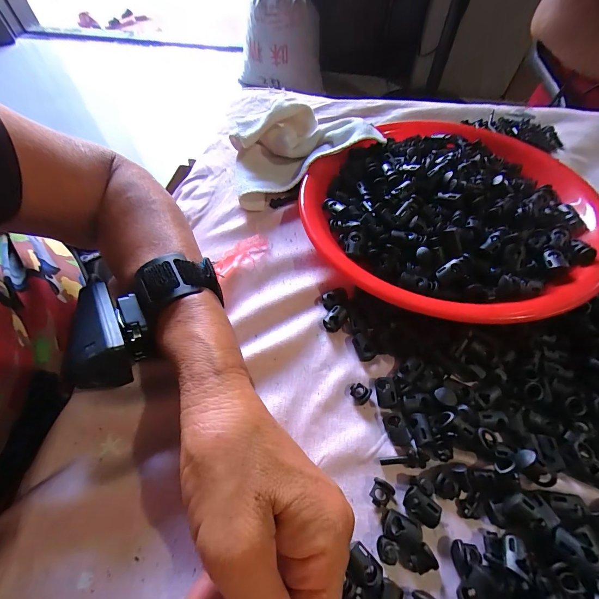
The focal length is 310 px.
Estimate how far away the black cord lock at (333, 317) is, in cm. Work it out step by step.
Opposite edges: (344, 307), (326, 331)
True size ≈ 2.4 cm
Size in pixels = √((344 - 326)² + (331 - 307)²) = 30 px
Depth = focal length · true size / size in pixels = 310 · 2.4 / 30 = 24.8 cm
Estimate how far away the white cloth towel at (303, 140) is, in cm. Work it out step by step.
Opposite edges: (239, 203), (374, 126)
True size ≈ 16.4 cm
Size in pixels = √((374 - 239)² + (203 - 126)²) = 155 px
Depth = focal length · true size / size in pixels = 310 · 16.4 / 155 = 32.8 cm
